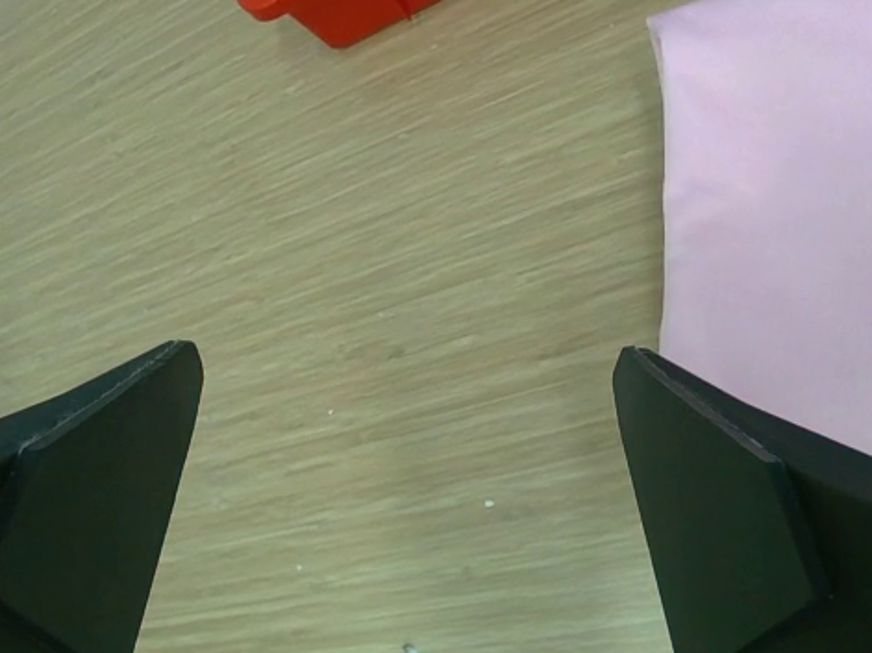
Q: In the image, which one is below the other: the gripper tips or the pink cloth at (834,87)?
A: The gripper tips
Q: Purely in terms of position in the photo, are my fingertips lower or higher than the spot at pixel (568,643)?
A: Higher
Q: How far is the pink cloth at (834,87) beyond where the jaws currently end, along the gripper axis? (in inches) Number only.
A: 4.9
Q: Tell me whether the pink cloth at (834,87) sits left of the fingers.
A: Nope
